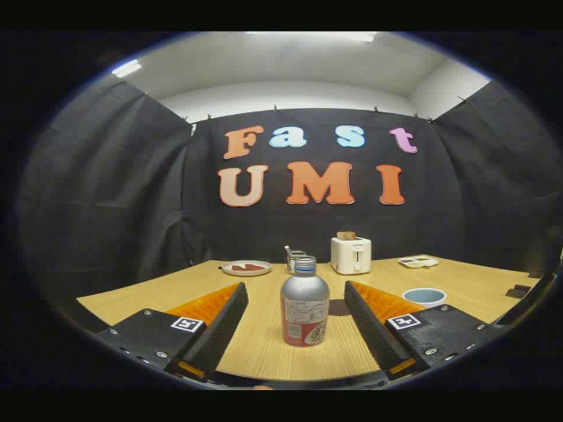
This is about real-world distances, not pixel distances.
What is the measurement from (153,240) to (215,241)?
1.101ft

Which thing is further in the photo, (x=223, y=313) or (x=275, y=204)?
(x=275, y=204)

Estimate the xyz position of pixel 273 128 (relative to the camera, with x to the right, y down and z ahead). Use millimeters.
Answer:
(-47, -523, 974)

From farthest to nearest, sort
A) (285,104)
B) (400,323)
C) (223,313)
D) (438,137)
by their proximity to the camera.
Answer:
1. (285,104)
2. (438,137)
3. (223,313)
4. (400,323)

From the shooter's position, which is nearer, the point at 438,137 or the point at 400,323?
the point at 400,323

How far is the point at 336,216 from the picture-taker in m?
0.859

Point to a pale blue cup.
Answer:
[423, 296]

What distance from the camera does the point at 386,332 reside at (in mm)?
61

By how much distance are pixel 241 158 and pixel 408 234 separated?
969 mm

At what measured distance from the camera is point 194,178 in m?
0.996

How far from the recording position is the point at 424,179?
31.88 inches

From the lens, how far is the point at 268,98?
127.4cm

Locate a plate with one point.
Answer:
(246, 268)

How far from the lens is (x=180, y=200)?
977 millimetres

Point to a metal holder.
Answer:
(292, 258)

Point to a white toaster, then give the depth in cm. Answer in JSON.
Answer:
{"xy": [350, 255], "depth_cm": 58.4}

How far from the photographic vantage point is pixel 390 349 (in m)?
0.048

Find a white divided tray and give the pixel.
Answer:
[419, 261]

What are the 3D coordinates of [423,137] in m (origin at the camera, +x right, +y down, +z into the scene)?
(0.840, -0.523, 0.839)

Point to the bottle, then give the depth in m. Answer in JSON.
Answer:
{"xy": [305, 305], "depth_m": 0.205}

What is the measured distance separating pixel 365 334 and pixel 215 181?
1.023m

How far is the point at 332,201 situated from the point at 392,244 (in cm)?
37.7

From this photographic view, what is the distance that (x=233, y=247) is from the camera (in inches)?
36.41
